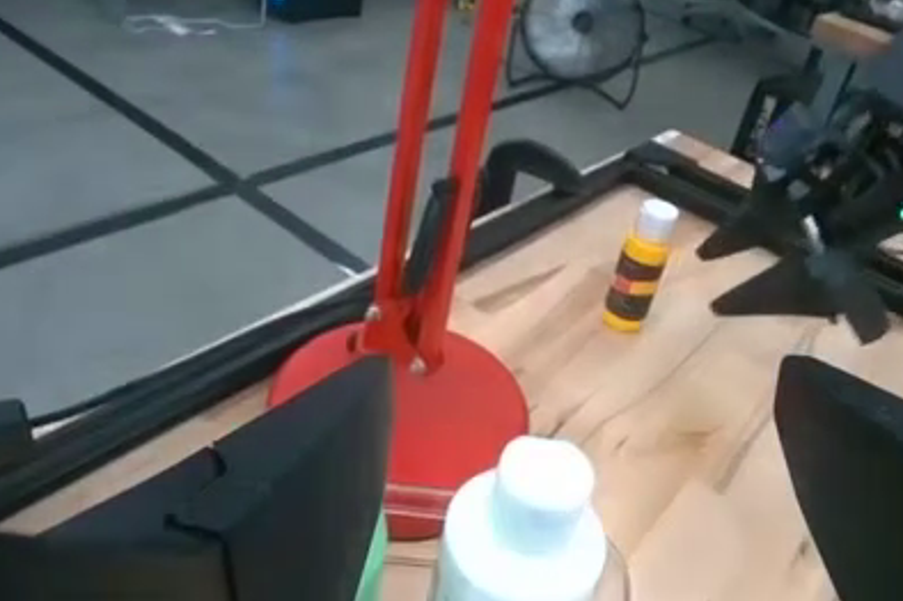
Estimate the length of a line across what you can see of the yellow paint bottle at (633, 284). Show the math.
Real span: about 10.3 cm
Edges: (617, 330), (663, 202)
Span in the image = sqrt((663 - 617)^2 + (330 - 202)^2) = 136 px
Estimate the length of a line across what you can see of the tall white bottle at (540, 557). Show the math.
Real span: about 4.7 cm
Edges: (444, 538), (601, 570)
Span in the image = sqrt((601 - 444)^2 + (570 - 538)^2) = 160 px
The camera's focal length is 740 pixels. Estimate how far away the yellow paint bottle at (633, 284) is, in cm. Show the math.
Distance from the camera = focal length * real span / span in the image = 740 * 10.3 / 136 = 56.0 cm
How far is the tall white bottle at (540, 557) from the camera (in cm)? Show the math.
Distance from the camera = focal length * real span / span in the image = 740 * 4.7 / 160 = 21.7 cm
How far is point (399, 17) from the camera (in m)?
3.945
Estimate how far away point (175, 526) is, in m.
0.058
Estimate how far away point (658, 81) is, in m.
3.914
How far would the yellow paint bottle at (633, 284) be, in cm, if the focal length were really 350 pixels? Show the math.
Distance from the camera = focal length * real span / span in the image = 350 * 10.3 / 136 = 26.5 cm
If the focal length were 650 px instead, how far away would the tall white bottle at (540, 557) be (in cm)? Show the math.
Distance from the camera = focal length * real span / span in the image = 650 * 4.7 / 160 = 19.1 cm
